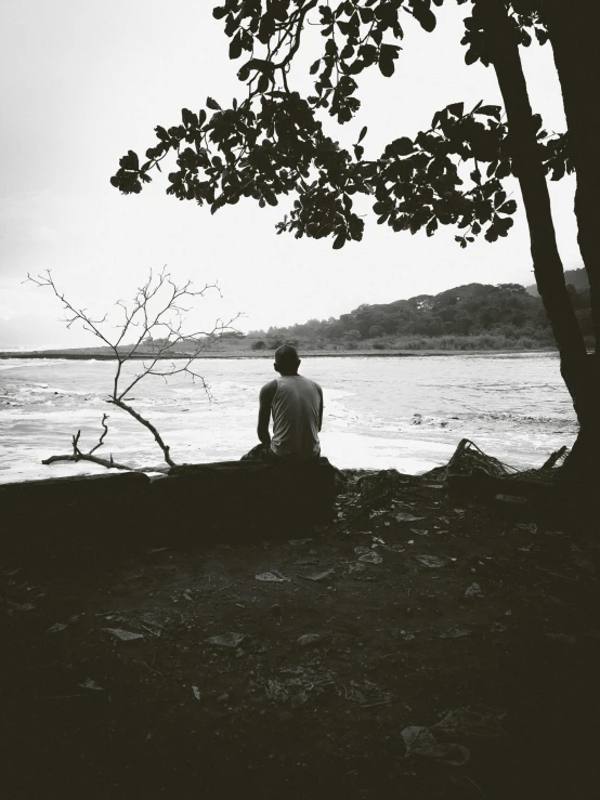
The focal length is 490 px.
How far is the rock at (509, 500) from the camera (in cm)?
454.3
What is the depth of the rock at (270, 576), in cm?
339.6
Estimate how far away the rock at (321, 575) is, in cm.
343.2
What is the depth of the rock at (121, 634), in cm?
265.8
